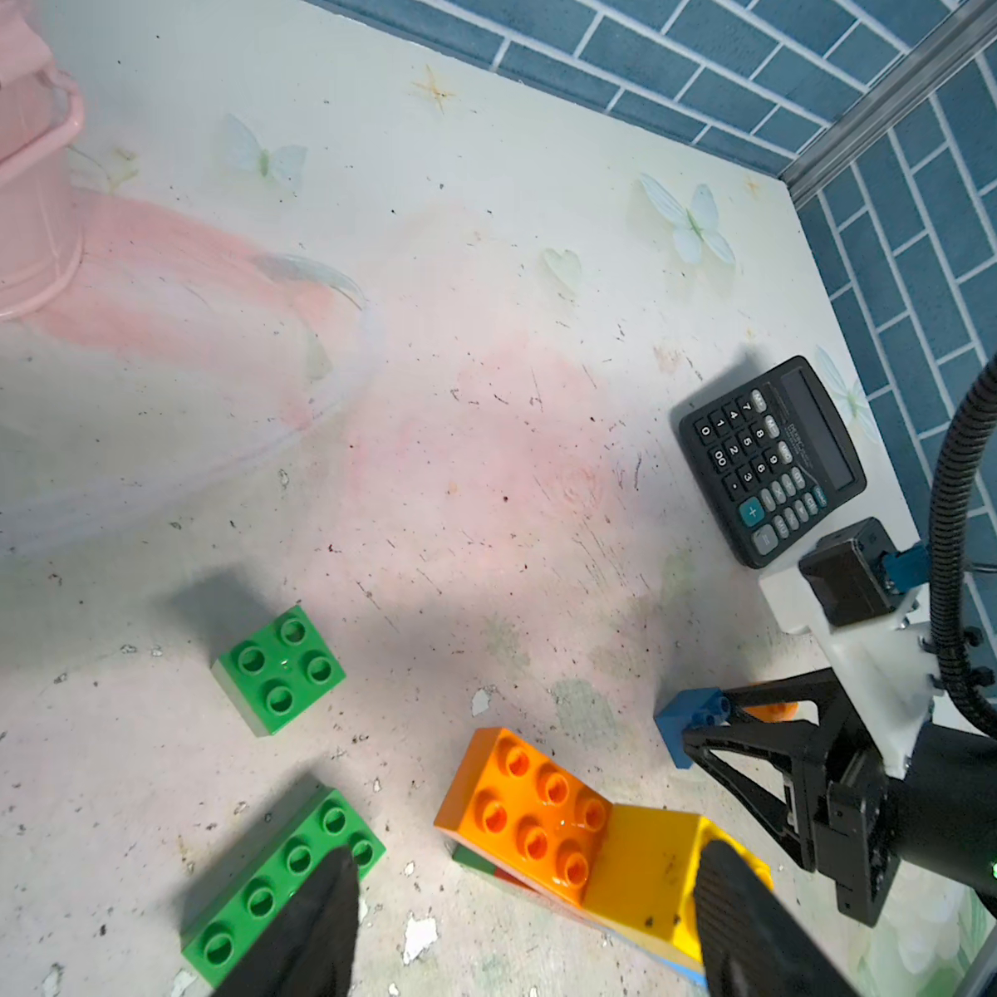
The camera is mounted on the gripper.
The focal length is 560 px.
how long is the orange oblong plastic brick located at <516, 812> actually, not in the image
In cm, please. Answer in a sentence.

It comes to about 5.1 cm.

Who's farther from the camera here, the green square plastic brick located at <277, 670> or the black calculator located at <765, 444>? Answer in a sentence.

The black calculator sits farther back.

